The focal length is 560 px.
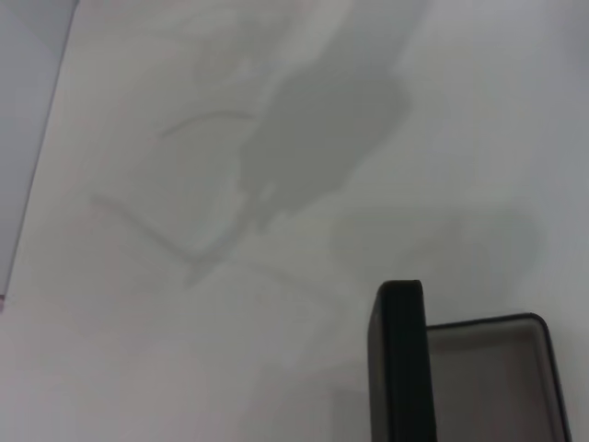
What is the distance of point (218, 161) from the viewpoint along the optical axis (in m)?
0.443

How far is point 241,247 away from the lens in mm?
398

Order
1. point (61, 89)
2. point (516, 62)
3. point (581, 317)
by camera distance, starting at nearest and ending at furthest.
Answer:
1. point (581, 317)
2. point (516, 62)
3. point (61, 89)

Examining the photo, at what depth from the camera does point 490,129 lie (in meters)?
0.342

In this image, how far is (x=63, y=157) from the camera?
537 mm

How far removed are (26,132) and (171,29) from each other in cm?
16.8

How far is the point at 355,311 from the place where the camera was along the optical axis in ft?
1.098

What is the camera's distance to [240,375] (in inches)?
14.09

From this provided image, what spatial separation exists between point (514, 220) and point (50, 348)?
353 millimetres

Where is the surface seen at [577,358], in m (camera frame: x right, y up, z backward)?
(0.140, -0.065, -0.274)

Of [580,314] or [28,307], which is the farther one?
[28,307]

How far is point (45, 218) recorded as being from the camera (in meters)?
0.509

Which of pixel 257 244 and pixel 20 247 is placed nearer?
pixel 257 244

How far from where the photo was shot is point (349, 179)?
37.5 cm

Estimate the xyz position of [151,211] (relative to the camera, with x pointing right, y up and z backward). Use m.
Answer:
(-0.111, 0.010, -0.454)

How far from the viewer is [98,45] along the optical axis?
1.960 feet

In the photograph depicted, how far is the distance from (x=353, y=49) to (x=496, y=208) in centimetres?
17.6

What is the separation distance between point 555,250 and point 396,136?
12.5 centimetres

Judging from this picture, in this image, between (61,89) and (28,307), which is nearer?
(28,307)

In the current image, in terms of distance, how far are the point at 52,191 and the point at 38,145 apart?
46 mm

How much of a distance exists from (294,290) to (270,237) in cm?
4.7

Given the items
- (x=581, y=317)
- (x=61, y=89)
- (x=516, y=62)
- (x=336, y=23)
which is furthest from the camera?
(x=61, y=89)

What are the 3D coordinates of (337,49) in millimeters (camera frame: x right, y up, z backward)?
(37, 134, -432)
